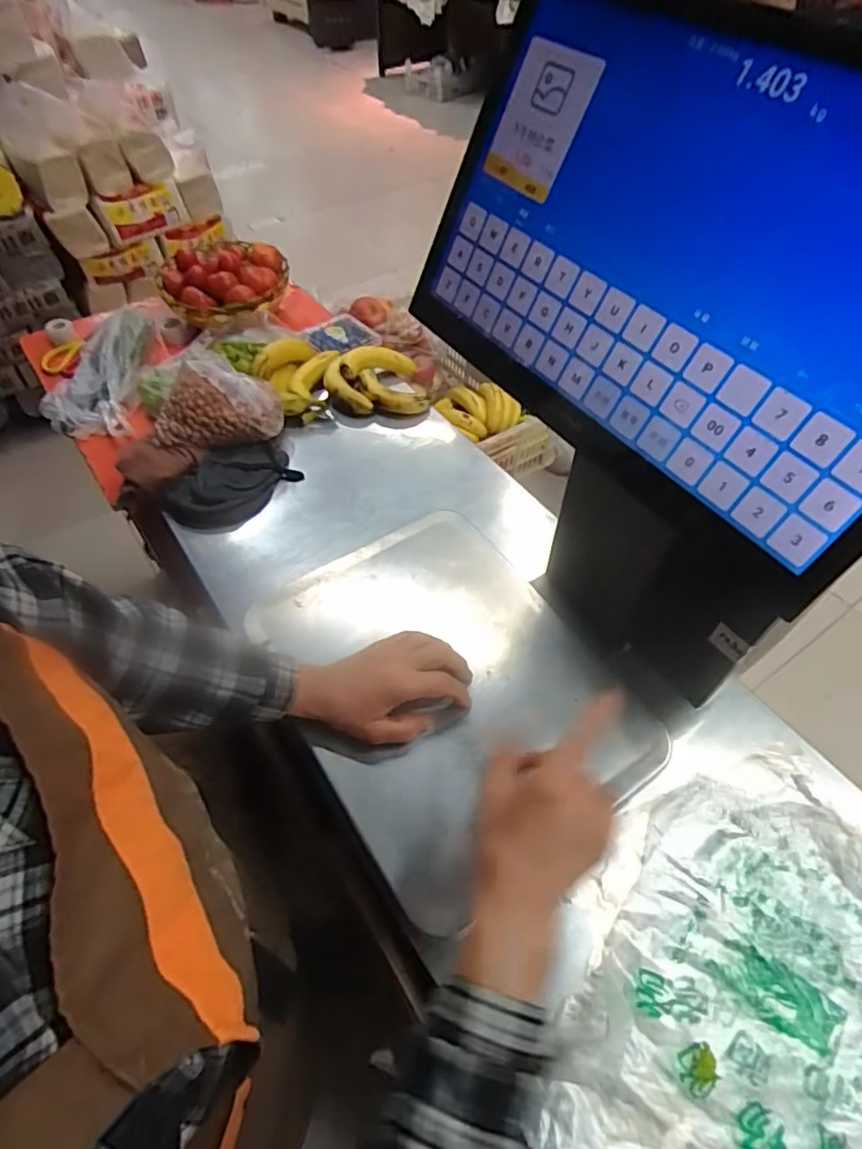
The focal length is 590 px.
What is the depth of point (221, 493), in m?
0.811
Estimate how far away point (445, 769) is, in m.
0.605
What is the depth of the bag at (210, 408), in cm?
85.4
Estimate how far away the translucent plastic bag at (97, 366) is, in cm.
104.5
